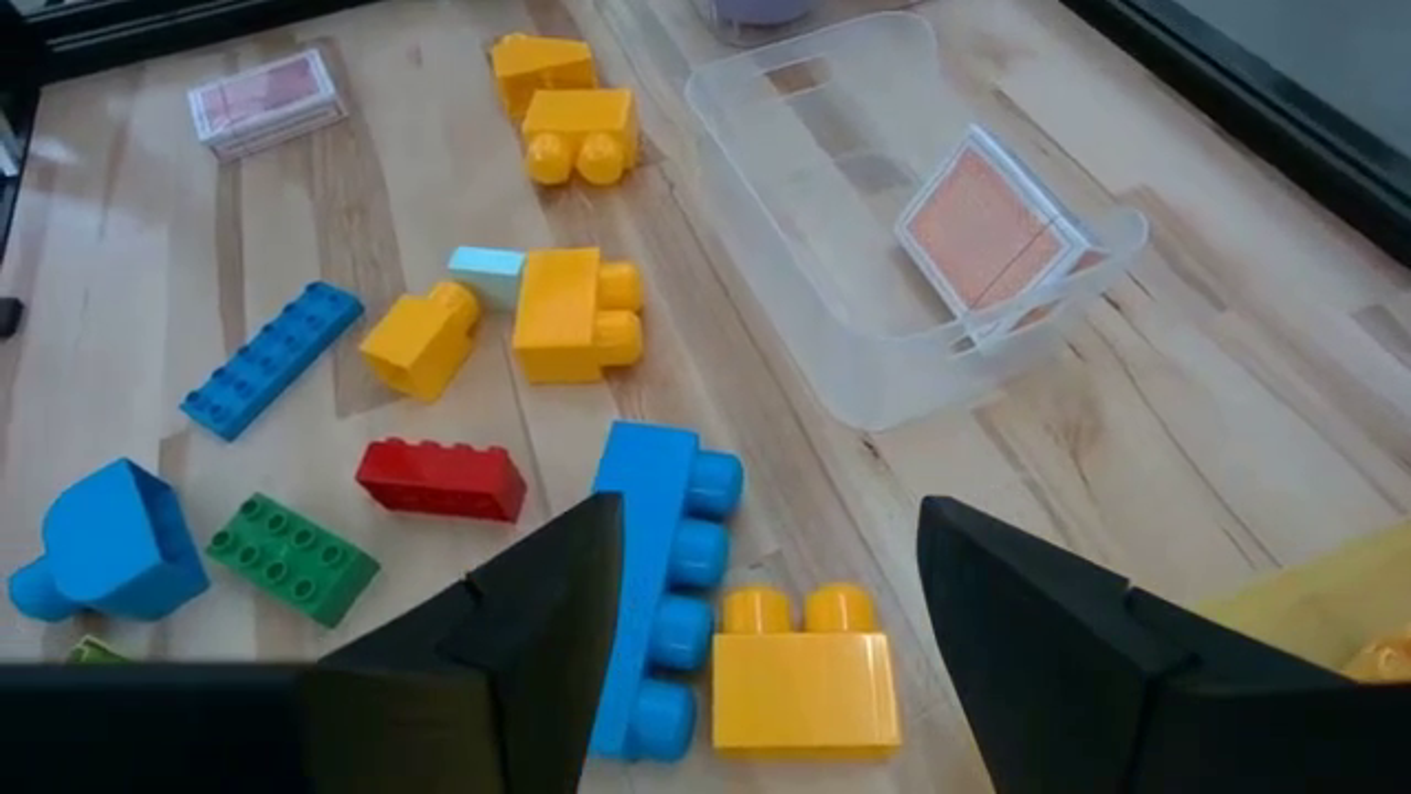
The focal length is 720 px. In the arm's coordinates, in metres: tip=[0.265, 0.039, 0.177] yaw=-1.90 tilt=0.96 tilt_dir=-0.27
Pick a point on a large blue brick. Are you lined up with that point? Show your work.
Large blue brick: at (120, 570)
Going straight down, the gripper lands at: (773, 725)
Error right in the picture ≈ -0.260 m
Error up in the picture ≈ 0.058 m
Picture right, in the arm's axes = (cos(yaw), sin(yaw)) = (cos(-1.90), sin(-1.90)) = (-0.323, -0.946)
Picture up, in the arm's axes = (-sin(yaw), cos(yaw)) = (0.946, -0.323)
Move = error right × picture right + error up × picture up = -0.260 × (-0.323, -0.946) + 0.058 × (0.946, -0.323) = (0.139, 0.227) m
New position = tip + move = (0.265, 0.039) + (0.139, 0.227) = (0.404, 0.266) m
Distance to move = √(0.139² + 0.227²) = 0.266 m
Lined up (within 0.02 m)? 0.266 ≥ 0.02, so no
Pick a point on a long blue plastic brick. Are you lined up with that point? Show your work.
Long blue plastic brick: at (223, 406)
Going straight down, the gripper lands at: (773, 725)
Error right in the picture ≈ -0.263 m
Error up in the picture ≈ 0.148 m
Picture right, in the arm's axes = (cos(yaw), sin(yaw)) = (cos(-1.90), sin(-1.90)) = (-0.323, -0.946)
Picture up, in the arm's axes = (-sin(yaw), cos(yaw)) = (0.946, -0.323)
Move = error right × picture right + error up × picture up = -0.263 × (-0.323, -0.946) + 0.148 × (0.946, -0.323) = (0.225, 0.201) m
New position = tip + move = (0.265, 0.039) + (0.225, 0.201) = (0.490, 0.240) m
Distance to move = √(0.225² + 0.201²) = 0.302 m
Lined up (within 0.02 m)? 0.302 ≥ 0.02, so no
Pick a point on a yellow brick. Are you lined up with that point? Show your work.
Yellow brick: at (419, 342)
Going straight down, the gripper lands at: (773, 725)
Error right in the picture ≈ -0.162 m
Error up in the picture ≈ 0.170 m
Picture right, in the arm's axes = (cos(yaw), sin(yaw)) = (cos(-1.90), sin(-1.90)) = (-0.323, -0.946)
Picture up, in the arm's axes = (-sin(yaw), cos(yaw)) = (0.946, -0.323)
Move = error right × picture right + error up × picture up = -0.162 × (-0.323, -0.946) + 0.170 × (0.946, -0.323) = (0.213, 0.098) m
New position = tip + move = (0.265, 0.039) + (0.213, 0.098) = (0.478, 0.137) m
Distance to move = √(0.213² + 0.098²) = 0.234 m
Lined up (within 0.02 m)? 0.234 ≥ 0.02, so no
